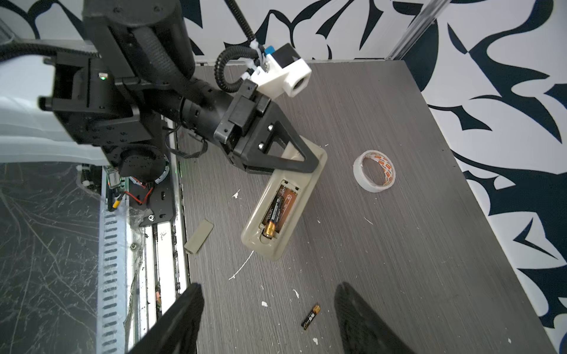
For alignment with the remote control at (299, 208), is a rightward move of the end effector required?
yes

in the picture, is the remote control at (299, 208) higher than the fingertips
Yes.

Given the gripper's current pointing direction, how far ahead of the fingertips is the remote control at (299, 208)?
11.9 centimeters along the approach axis.

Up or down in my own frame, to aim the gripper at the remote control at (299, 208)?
Go down.

